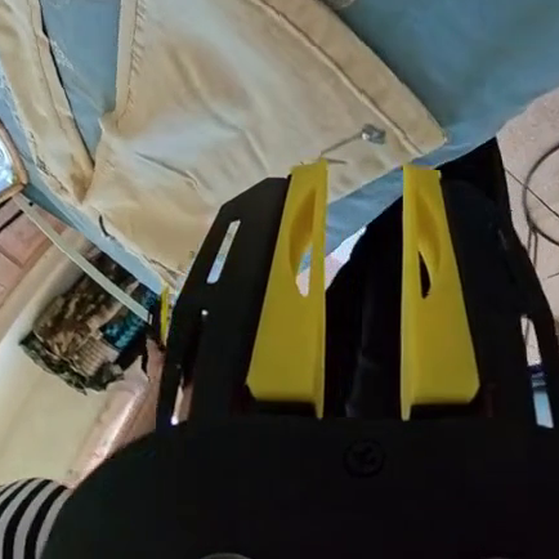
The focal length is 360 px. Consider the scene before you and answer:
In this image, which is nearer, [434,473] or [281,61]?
[434,473]

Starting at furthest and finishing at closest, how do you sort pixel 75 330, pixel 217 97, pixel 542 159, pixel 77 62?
pixel 75 330 > pixel 542 159 > pixel 77 62 > pixel 217 97

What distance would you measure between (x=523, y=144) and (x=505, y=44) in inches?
29.97

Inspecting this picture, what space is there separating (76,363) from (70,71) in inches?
89.72

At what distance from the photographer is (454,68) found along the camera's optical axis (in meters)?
0.15

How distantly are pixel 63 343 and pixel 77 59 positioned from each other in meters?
2.25

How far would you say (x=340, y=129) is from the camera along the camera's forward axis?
0.707 feet

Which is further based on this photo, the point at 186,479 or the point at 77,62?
the point at 77,62

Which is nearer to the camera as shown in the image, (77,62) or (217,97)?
(217,97)

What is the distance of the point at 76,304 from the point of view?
2248 mm

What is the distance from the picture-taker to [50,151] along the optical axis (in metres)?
0.63

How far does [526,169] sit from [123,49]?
90.1 centimetres

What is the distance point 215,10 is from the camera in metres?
0.19

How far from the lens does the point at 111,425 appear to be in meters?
2.89

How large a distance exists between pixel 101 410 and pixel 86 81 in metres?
3.13

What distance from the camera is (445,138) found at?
0.612 feet

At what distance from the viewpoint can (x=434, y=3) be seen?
0.399 feet

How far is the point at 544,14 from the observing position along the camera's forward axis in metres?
0.10

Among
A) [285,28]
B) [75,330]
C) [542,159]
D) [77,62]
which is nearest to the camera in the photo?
[285,28]

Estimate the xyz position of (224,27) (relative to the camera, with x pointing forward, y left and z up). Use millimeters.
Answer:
(198, 44, 158)

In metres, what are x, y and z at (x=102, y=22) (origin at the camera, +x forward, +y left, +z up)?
(0.282, 0.192, 0.232)

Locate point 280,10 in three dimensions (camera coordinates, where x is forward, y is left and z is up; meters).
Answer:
(0.167, 0.007, 0.148)

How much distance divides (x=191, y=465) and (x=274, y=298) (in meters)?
0.04
